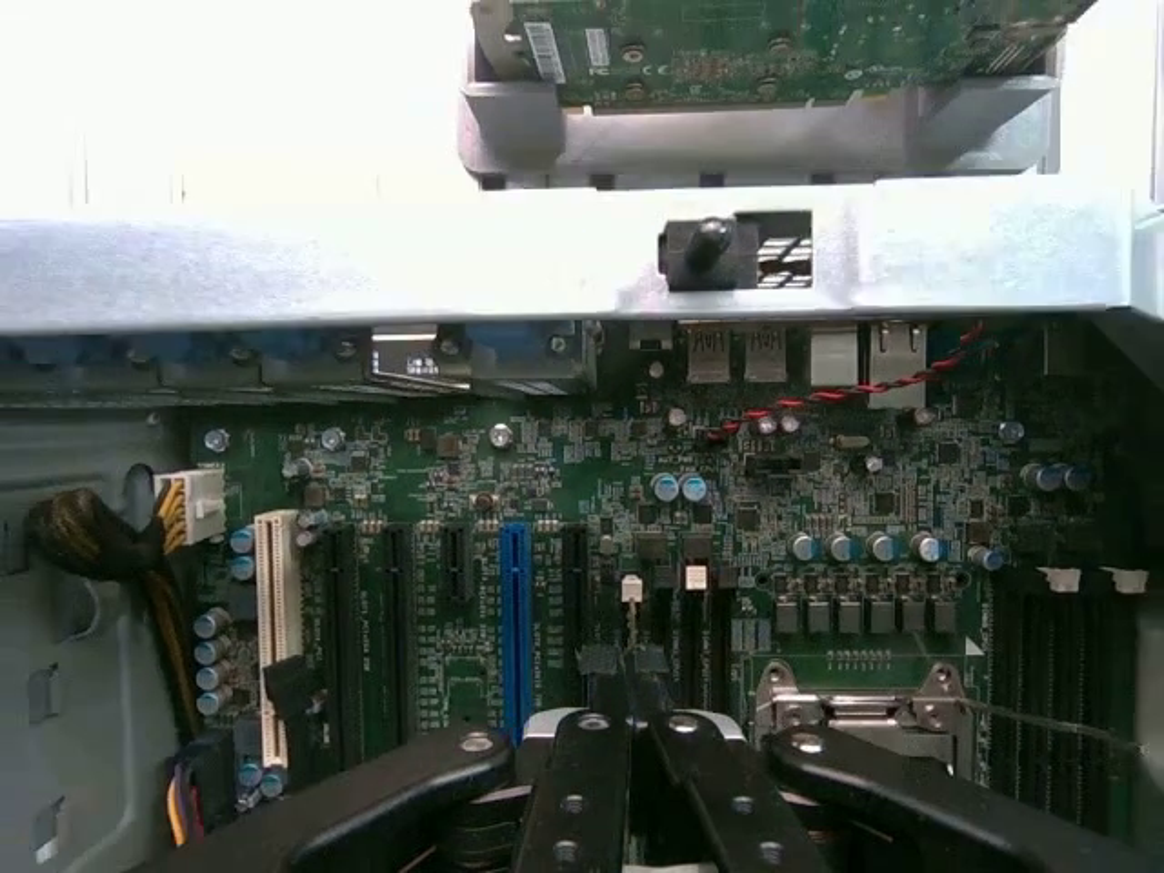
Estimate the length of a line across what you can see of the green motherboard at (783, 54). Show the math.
Physical span ≈ 14.7 cm
Opposite edges: (526, 54), (1043, 54)
Span in pixels = 1043 - 526 = 517 px
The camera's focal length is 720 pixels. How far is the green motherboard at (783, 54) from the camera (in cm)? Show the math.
Distance from the camera = focal length * physical span / span in pixels = 720 * 14.7 / 517 = 20.5 cm
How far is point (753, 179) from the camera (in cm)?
25.9
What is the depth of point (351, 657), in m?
0.25
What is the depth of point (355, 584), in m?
0.25
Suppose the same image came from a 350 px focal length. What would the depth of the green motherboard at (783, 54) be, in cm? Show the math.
Distance from the camera = focal length * physical span / span in pixels = 350 * 14.7 / 517 = 10.0 cm
